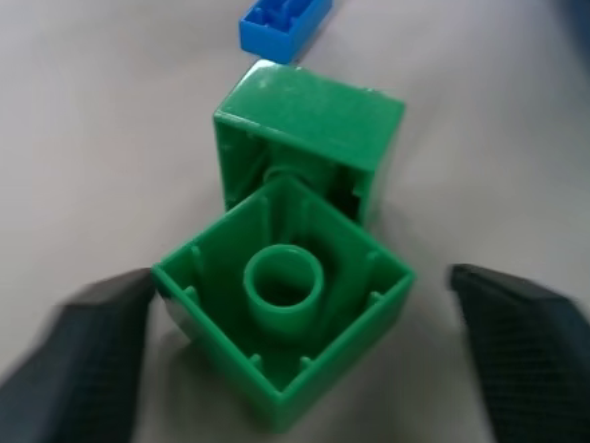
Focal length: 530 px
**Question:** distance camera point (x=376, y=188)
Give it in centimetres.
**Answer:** It's about 10.7 centimetres away.

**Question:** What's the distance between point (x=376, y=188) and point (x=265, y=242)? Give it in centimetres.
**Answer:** About 2.5 centimetres.

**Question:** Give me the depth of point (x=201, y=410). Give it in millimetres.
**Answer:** It's 97 millimetres away.

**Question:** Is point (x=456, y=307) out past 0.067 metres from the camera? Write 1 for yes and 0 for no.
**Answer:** 1

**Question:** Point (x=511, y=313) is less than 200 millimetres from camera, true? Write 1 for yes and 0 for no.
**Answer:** 1

